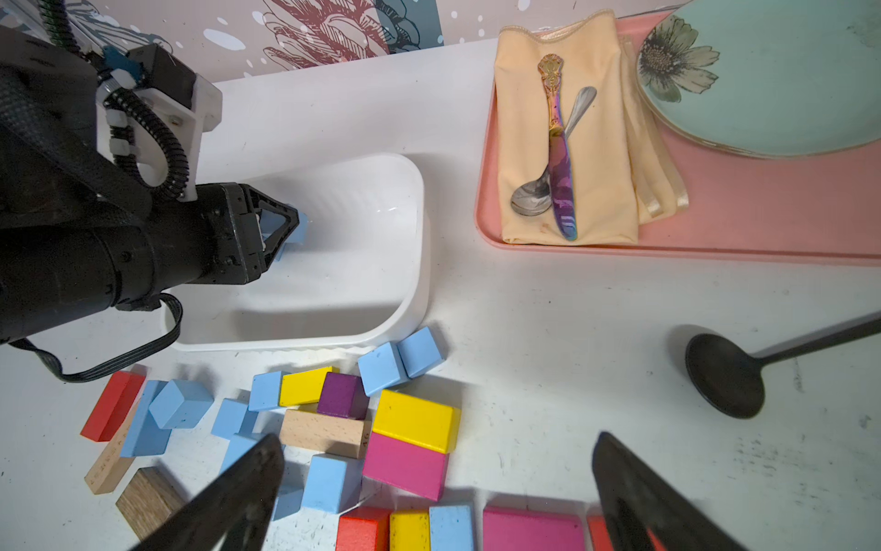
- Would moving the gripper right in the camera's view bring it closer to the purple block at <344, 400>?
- No.
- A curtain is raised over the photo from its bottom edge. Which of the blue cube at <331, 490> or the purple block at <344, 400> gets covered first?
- The blue cube.
